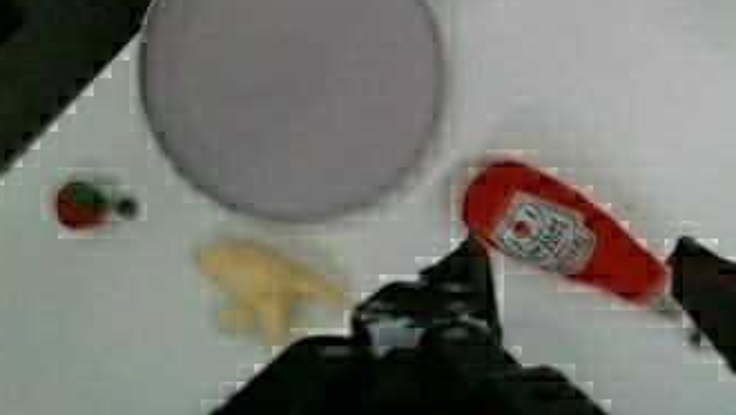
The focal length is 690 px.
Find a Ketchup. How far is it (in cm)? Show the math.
Location: (565, 239)
Opposite edges: (549, 272), (586, 198)
Span in the image = √((586 − 549)² + (272 − 198)²) = 83 px
Real span ≈ 6.6 cm
Depth = focal length × real span / span in the image = 690 × 6.6 / 83 = 54.9 cm
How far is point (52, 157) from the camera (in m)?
0.562
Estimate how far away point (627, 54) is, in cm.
58.7
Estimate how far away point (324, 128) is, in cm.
57.3
